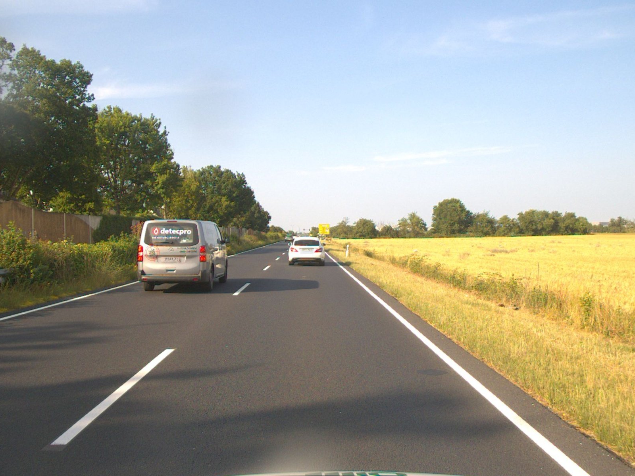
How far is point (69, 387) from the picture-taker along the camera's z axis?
661 cm

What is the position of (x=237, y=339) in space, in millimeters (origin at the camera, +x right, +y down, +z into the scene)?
(-1186, 1436, 9491)

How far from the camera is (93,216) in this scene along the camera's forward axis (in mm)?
58403

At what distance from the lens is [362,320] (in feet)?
38.9

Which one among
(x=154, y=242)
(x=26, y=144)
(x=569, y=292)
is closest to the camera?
(x=154, y=242)

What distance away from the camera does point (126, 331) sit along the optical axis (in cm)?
1036

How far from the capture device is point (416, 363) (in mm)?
7752

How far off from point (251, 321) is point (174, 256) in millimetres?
4472

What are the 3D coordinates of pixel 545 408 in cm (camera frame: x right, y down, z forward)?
(206, 147, 580)

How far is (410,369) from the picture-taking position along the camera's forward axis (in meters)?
7.45

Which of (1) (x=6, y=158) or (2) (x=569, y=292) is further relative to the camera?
(1) (x=6, y=158)

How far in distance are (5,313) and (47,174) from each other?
45.7m

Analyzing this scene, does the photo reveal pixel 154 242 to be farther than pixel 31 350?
Yes

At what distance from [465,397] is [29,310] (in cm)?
998

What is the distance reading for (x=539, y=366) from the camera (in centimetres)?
747

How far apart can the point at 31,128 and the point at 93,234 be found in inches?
553

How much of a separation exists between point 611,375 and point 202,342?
5322 millimetres

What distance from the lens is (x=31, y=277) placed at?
50.8 ft

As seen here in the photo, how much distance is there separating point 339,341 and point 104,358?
3.32m

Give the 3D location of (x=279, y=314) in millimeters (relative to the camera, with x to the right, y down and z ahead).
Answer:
(-758, 1463, 12842)

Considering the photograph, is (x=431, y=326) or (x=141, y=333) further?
(x=431, y=326)

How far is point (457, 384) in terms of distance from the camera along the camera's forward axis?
6889 millimetres

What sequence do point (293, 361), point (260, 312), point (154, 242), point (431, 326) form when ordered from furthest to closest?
point (154, 242) → point (260, 312) → point (431, 326) → point (293, 361)
